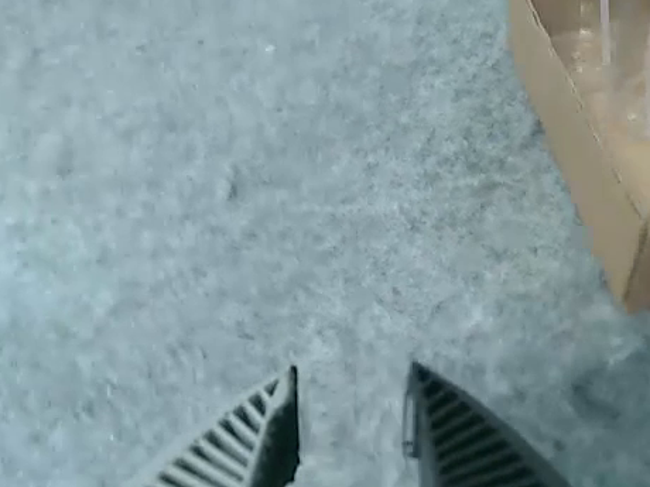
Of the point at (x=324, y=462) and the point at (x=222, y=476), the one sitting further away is the point at (x=324, y=462).
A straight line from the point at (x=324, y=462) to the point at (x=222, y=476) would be 0.11 meters long.
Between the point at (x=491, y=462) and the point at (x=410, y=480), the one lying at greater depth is the point at (x=410, y=480).
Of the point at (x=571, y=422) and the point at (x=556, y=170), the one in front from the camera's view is the point at (x=571, y=422).
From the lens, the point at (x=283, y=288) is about 0.24 meters away.
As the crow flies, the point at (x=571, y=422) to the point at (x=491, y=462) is 0.10 meters.
